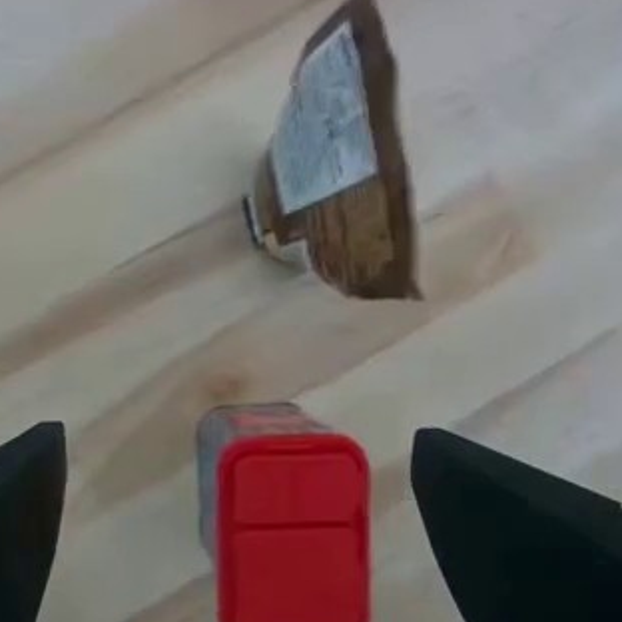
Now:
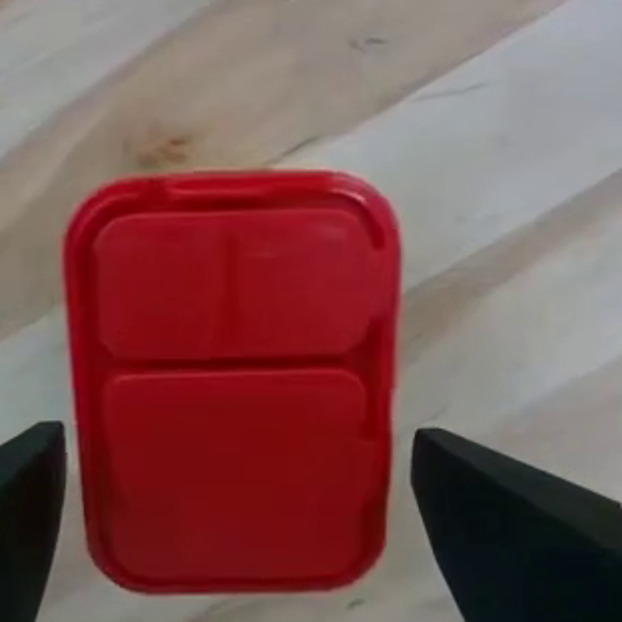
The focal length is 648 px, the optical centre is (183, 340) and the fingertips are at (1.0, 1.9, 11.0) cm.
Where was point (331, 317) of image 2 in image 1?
[339, 504]
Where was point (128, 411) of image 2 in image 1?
[247, 551]
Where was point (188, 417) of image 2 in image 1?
[277, 556]
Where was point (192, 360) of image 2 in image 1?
[279, 526]
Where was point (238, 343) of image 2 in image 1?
[298, 516]
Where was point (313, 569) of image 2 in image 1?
out of view
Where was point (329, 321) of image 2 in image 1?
[344, 506]
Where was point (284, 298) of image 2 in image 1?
[322, 495]
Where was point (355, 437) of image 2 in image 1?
[353, 561]
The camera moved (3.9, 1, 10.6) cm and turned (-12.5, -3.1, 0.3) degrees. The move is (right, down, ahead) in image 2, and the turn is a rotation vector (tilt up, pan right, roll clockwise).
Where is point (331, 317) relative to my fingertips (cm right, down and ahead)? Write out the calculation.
Same point in image 1: (339, 504)
Lens distortion: small
Without the rotation = (339, 504) rotated by (12.5, 3.1, -0.3) degrees = (372, 360)
Shift in y = 360 - 317 = 43 px
Pixels from centre = 360 - 340 = 20 px
Depth = (focal length × move down - pixels from centre × move ahead) / shift = (648 × 1 - 20 × 10.6) / 43 = (648 - 212) / 43 = 436 / 43 = 10.1 cm
Right of the camera = (x - centre x) × depth / focal length = (331 - 183) × 10.1 / 648 = 2.3 cm
Down from the camera = (y - centre y) × depth / focal length = (317 - 340) × 10.1 / 648 = -0.4 cm
From the fingertips = (right, down, depth) - fingertips = (2.3, -0.4, 10.1) - (1.0, 1.9, 11.0) = (1.3, -2.3, -0.9) cm
Would the fingertips close on that exact spot? no
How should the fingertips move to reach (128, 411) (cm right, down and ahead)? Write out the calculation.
Same point in image 1: (247, 551)
Lens distortion: small
Without the rotation = (247, 551) rotated by (12.5, 3.1, -0.3) degrees = (280, 403)
Shift in x = 280 - 128 = 152 px
Pixels from centre = 280 - 183 = 97 px
Depth = (focal length × move right - pixels from centre × move ahead) / shift = (648 × 3.9 - 97 × 10.6) / 152 = (2527.2 - 1028.2) / 152 = 1499 / 152 = 9.9 cm
Right of the camera = (x - centre x) × depth / focal length = (128 - 183) × 9.9 / 648 = -0.8 cm
Down from the camera = (y - centre y) × depth / focal length = (411 - 340) × 9.9 / 648 = 1.1 cm
From the fingertips = (right, down, depth) - fingertips = (-0.8, 1.1, 9.9) - (1.0, 1.9, 11.0) = (-1.8, -0.8, -1.1) cm
Would the fingertips close on that exact spot? maybe
